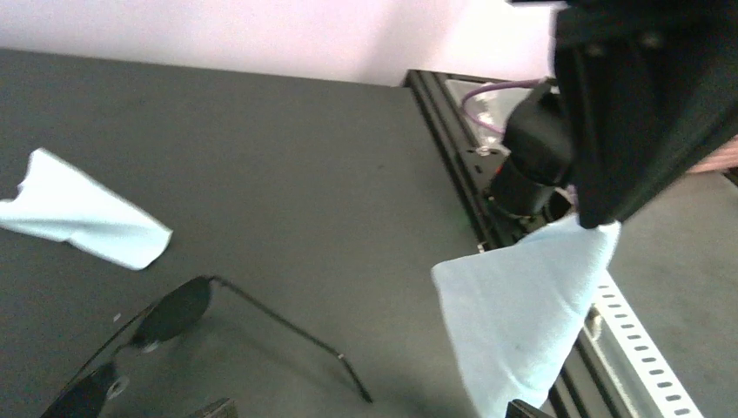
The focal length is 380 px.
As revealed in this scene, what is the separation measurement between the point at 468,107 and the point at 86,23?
1.710 feet

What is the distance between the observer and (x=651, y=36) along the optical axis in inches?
4.22

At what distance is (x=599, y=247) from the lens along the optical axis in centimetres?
14.7

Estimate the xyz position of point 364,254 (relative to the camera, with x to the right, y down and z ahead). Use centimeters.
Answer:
(-0.8, 4.0, 36.0)

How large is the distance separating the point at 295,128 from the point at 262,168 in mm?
84

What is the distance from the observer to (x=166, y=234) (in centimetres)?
32.2

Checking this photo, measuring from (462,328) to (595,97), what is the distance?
0.486 feet

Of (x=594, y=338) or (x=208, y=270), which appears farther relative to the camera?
(x=594, y=338)

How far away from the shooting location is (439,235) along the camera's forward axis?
0.40m

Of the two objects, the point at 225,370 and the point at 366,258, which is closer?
the point at 225,370

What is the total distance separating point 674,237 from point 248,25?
2.054ft

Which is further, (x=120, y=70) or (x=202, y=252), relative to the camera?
(x=120, y=70)

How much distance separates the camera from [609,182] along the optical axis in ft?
0.44

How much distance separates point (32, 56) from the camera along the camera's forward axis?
0.45 metres

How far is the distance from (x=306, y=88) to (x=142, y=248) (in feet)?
1.03

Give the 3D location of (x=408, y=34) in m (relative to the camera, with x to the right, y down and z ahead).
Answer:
(0.056, -0.275, 0.585)

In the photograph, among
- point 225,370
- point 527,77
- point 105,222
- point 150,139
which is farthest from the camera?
point 527,77

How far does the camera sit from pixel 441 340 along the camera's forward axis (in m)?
0.32

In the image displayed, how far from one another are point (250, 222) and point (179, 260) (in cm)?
6.9

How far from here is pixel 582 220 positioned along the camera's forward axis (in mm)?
150

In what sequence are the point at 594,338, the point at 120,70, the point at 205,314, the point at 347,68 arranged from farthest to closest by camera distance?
the point at 347,68
the point at 120,70
the point at 594,338
the point at 205,314

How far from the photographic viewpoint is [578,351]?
1.117 feet

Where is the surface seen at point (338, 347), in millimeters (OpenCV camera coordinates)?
(-27, 106, 294)
